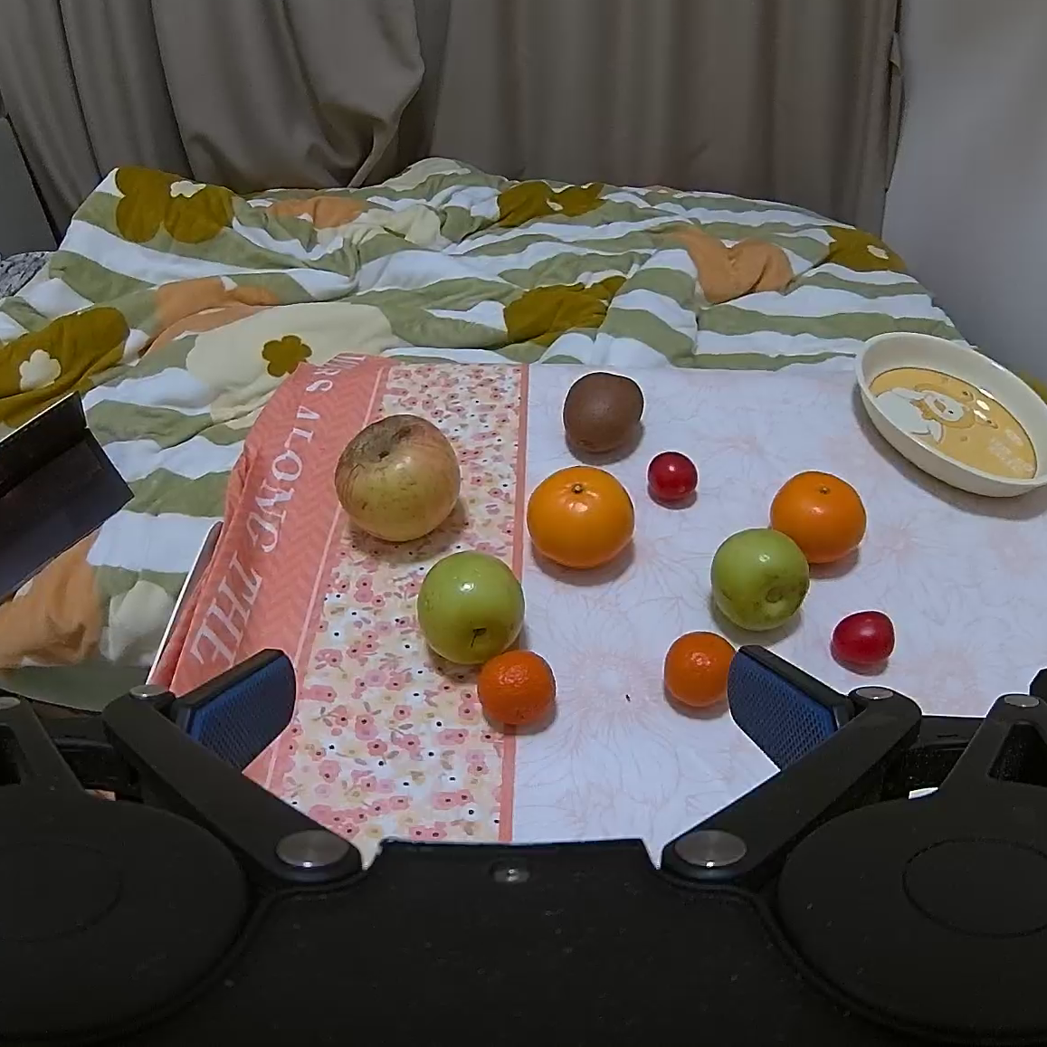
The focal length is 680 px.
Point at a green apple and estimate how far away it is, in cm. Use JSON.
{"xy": [469, 599], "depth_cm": 31.3}
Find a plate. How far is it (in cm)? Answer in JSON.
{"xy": [942, 404], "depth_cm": 49.2}
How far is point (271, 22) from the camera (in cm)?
110.0
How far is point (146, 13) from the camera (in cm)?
104.5
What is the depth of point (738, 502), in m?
0.418
